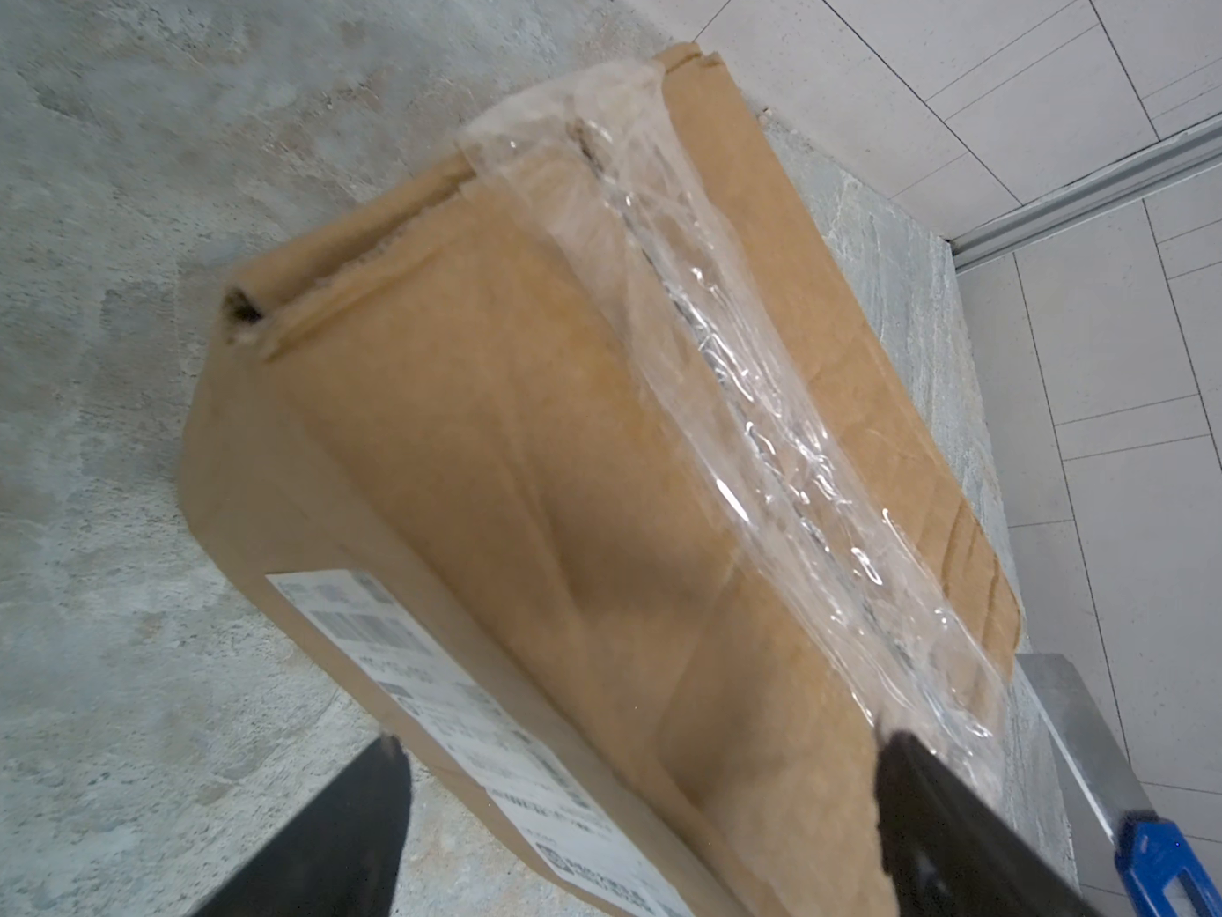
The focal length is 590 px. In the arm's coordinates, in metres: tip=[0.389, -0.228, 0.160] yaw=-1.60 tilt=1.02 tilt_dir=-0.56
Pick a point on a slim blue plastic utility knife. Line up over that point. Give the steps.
Slim blue plastic utility knife: at (1159, 863)
Spot straight below the gripper: (636, 768)
Gap right in the picture ≈ 0.174 m
Gap up in the picture ≈ -0.036 m
Picture right, in the arm's axes = (cos(yaw), sin(yaw)) = (cos(-1.60), sin(-1.60)) = (-0.029, -1.000)
Picture up, in the arm's axes = (-sin(yaw), cos(yaw)) = (1.000, -0.029)
Move = gap right * picture right + gap up * picture up = 0.174 * (-0.029, -1.000) + (-0.036) * (1.000, -0.029) = (-0.041, -0.173) m
Goal = tip + move = (0.389, -0.228) + (-0.041, -0.173) = (0.348, -0.401) m
Length of the move = sqrt((-0.041)^2 + (-0.173)^2) = 0.178 m
Lined up to begin with (within 0.02 m)? 0.178 >= 0.02, so no
